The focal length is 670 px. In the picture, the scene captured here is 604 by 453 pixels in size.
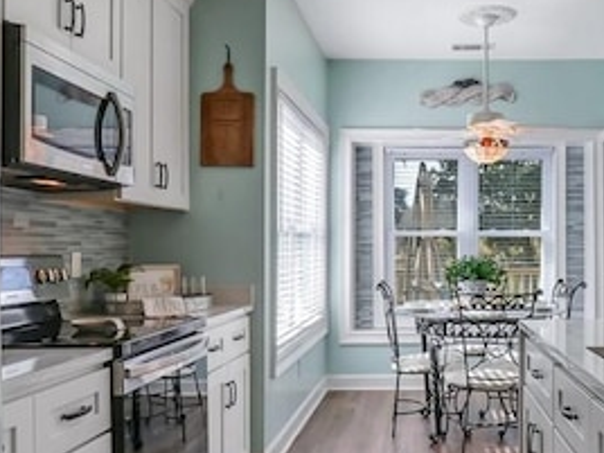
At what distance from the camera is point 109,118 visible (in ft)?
8.82

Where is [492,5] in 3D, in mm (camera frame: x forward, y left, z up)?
(4196, -1228, 1410)

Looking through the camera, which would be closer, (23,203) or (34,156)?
(34,156)

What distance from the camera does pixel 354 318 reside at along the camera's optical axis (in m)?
5.58

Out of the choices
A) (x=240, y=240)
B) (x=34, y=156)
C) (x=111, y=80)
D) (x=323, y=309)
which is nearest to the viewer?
(x=34, y=156)

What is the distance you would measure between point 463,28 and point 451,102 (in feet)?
2.73

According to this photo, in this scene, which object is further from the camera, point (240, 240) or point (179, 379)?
point (240, 240)

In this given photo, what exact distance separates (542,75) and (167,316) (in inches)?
155

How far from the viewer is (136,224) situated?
368 cm

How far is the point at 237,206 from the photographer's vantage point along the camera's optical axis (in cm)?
363

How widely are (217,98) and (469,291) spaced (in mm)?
2460

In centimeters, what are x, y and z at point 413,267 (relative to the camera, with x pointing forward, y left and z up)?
(568, -98, -35)

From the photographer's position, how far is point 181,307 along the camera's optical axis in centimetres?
287

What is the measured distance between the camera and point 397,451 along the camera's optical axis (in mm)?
3791

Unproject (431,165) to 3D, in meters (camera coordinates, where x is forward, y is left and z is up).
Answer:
(5.64, -1.13, 0.52)

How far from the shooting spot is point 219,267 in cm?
362

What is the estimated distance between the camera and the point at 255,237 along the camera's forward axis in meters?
3.59

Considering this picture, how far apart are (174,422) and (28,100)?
111 centimetres

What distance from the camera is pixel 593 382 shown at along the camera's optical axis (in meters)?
1.33

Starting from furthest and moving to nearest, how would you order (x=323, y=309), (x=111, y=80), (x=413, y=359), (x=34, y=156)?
(x=323, y=309) → (x=413, y=359) → (x=111, y=80) → (x=34, y=156)

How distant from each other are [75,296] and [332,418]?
7.29 ft

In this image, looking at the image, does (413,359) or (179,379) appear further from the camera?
(413,359)

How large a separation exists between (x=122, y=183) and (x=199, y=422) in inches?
37.4
